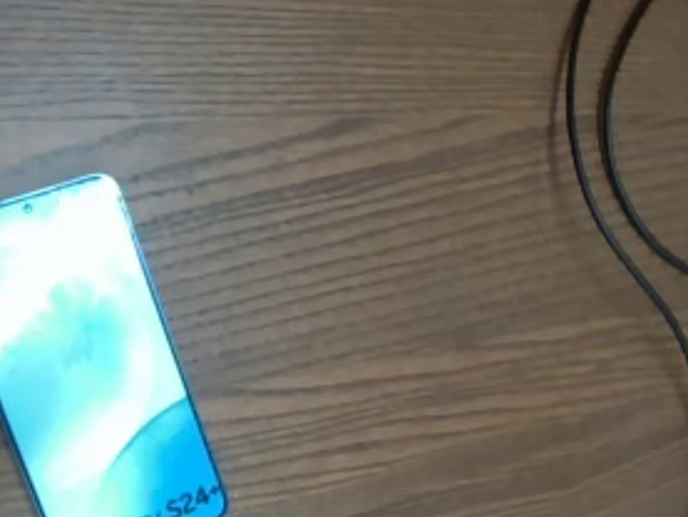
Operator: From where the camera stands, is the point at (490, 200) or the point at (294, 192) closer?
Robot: point at (294, 192)
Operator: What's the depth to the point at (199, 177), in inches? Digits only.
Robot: 14.2
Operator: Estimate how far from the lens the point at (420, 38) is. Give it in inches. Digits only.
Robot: 16.7
